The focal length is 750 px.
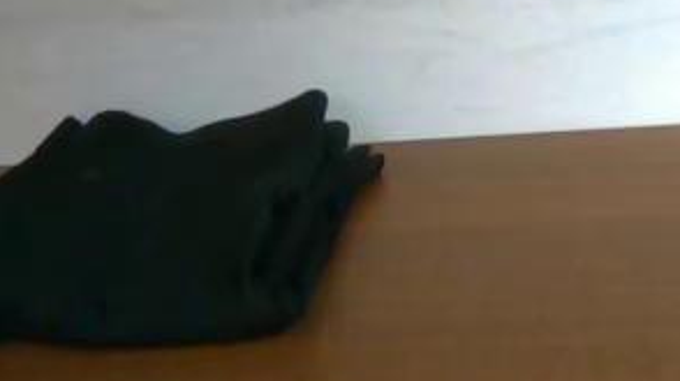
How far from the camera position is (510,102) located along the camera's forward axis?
60.7 cm

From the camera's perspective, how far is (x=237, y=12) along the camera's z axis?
62.3cm

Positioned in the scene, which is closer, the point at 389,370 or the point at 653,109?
the point at 389,370

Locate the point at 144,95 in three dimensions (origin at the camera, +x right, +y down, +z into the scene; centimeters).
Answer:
(-15.9, -7.8, 67.5)

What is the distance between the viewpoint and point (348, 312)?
434 mm

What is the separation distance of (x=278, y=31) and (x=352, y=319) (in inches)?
11.21

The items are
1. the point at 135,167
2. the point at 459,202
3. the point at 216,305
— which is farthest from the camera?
the point at 135,167

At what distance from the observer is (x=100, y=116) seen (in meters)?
0.642

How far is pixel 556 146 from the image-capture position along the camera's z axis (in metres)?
0.584

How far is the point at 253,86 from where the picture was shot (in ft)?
2.132

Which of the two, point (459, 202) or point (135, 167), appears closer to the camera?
point (459, 202)

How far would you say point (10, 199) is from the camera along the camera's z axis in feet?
1.877

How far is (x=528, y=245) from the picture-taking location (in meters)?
0.462

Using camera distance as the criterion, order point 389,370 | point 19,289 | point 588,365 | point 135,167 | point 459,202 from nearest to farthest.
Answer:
point 588,365
point 389,370
point 19,289
point 459,202
point 135,167

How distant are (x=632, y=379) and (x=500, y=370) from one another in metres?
0.065

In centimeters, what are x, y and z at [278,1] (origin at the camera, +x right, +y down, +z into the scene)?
(-4.4, -14.7, 61.2)

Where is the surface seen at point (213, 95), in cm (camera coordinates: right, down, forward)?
(-10.1, -7.8, 66.1)

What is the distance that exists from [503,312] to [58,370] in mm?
244

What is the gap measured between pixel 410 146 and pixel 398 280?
0.199m

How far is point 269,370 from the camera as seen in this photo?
400mm

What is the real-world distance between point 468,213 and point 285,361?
0.176m

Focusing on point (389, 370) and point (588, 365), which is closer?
point (588, 365)

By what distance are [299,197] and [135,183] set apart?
0.415 feet
